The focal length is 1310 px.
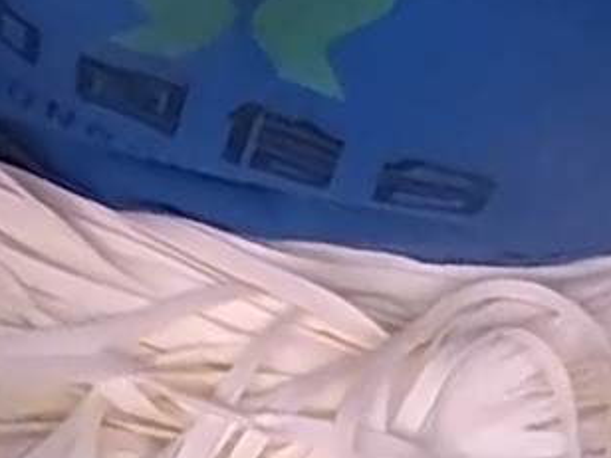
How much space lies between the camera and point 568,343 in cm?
38.0

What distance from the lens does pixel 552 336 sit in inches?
15.00

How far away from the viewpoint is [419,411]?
0.362 m

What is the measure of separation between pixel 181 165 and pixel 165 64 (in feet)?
0.119

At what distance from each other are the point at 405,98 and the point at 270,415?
9.5 cm

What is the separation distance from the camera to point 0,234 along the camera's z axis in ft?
1.213

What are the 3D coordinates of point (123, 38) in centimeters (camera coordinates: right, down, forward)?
(-4.4, -4.6, 32.1)

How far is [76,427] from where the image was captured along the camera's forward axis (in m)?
0.356

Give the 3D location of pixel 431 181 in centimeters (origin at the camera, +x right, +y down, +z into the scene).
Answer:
(3.3, -1.2, 34.3)

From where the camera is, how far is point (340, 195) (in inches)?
13.70

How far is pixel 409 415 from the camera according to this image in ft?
1.185

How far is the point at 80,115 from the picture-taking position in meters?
0.352

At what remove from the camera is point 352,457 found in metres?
0.344

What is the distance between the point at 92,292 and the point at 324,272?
0.068 meters

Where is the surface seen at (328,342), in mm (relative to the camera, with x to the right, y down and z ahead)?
(7, 33, 382)
